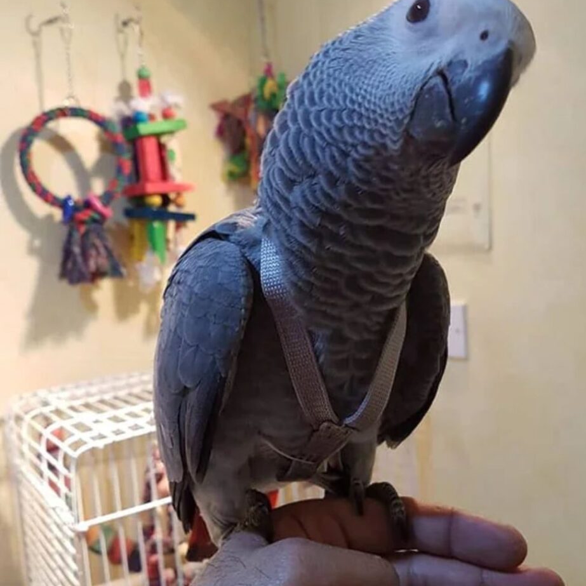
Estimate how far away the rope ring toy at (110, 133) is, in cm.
149.3
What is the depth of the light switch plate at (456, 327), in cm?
146.2
